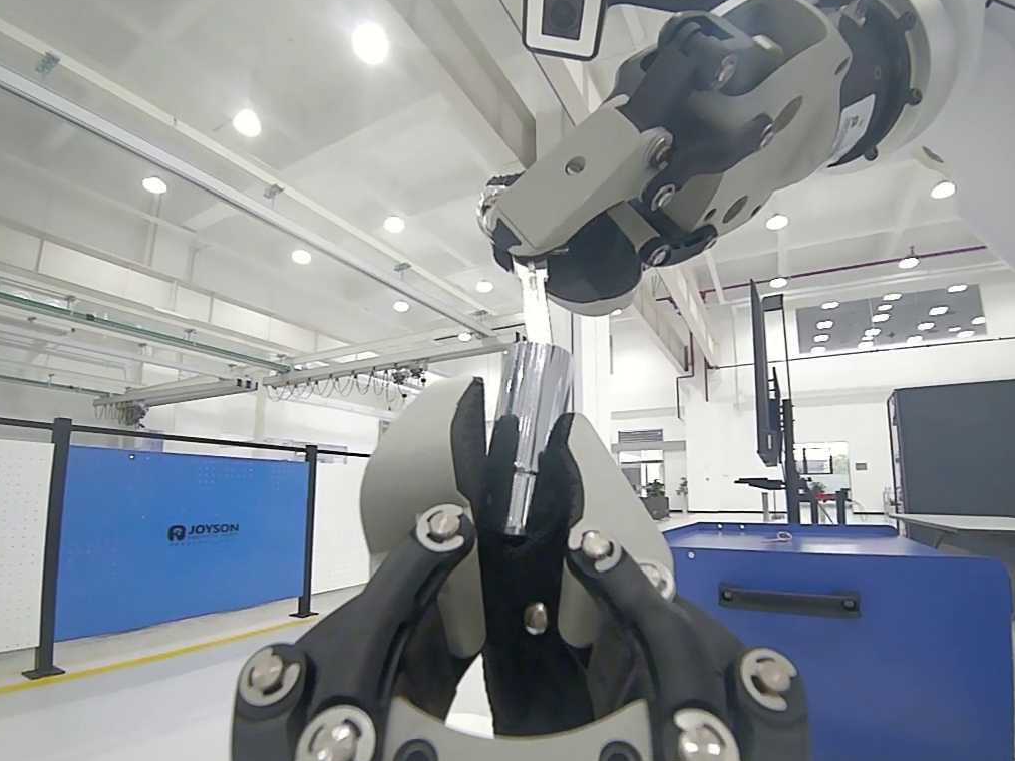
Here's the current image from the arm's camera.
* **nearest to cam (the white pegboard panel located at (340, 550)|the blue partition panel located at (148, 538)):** The blue partition panel
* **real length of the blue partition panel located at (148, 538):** 132.1cm
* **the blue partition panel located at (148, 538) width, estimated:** 92.8cm
